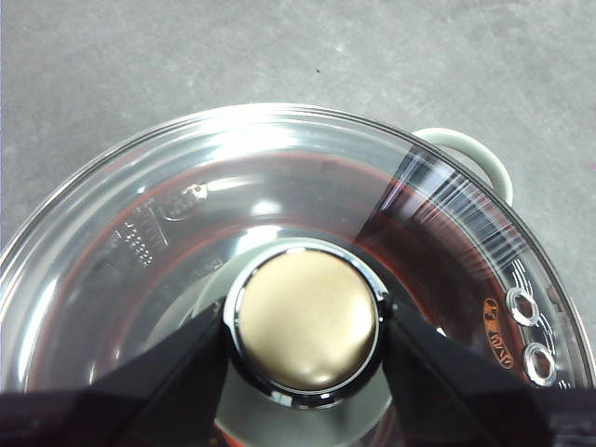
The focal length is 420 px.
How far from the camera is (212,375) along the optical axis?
0.375 ft

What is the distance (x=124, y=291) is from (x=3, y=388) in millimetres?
61

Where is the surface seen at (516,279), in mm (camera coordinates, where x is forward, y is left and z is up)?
(202, -101, -27)

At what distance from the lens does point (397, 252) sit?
0.238 metres

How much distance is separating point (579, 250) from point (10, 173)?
0.481m

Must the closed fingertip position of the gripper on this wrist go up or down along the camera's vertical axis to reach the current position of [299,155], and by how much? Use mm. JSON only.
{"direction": "up", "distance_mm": 63}

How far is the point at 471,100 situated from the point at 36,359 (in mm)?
415

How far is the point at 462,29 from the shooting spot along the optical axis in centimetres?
47.0

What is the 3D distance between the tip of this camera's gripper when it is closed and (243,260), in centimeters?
2.9

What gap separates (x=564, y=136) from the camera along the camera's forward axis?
1.361ft

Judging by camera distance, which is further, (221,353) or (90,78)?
(90,78)

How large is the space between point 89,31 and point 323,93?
24.2 centimetres

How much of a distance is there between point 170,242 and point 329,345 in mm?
132

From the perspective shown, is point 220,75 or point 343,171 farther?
point 220,75

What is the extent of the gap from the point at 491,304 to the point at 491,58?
34.5 cm

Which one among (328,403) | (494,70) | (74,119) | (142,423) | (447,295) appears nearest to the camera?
(142,423)

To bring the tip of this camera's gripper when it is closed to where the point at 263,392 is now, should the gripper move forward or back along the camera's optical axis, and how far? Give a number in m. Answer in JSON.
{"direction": "back", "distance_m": 0.021}

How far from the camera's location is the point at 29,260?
0.592 feet

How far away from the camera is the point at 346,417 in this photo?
0.421ft

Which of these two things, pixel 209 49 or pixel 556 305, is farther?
pixel 209 49

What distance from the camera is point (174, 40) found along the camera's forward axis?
42.4cm

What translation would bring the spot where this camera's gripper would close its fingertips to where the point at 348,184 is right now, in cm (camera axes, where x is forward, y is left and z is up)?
(9.6, -2.4, 4.8)

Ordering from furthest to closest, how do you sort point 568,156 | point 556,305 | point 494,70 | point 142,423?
point 494,70 > point 568,156 > point 556,305 > point 142,423

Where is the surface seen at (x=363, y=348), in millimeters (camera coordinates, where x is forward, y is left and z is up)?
(113, -16, -33)

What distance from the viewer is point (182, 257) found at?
0.727 ft

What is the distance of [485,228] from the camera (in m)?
0.212

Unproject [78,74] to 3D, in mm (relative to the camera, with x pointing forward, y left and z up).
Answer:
(397, 211, 140)
